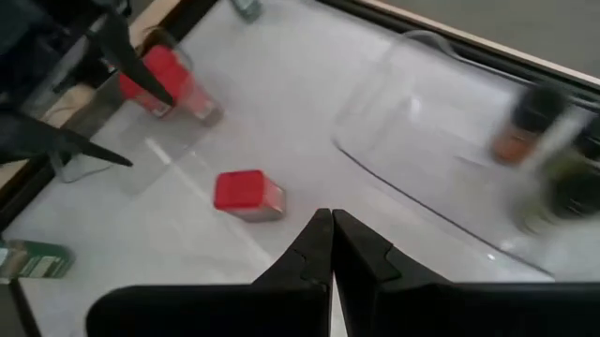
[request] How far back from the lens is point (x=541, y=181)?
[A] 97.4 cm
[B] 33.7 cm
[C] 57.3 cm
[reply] B
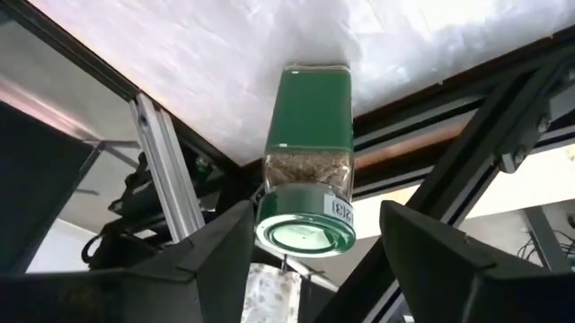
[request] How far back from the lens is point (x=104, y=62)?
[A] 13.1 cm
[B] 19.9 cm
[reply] B
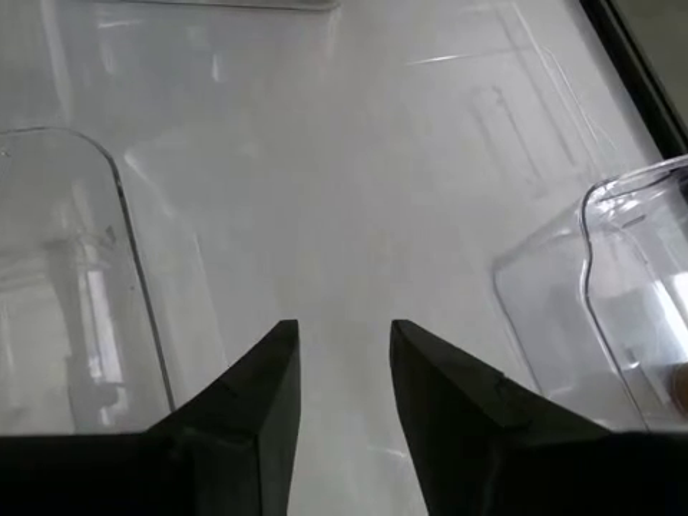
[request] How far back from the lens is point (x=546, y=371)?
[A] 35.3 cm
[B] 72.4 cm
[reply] A
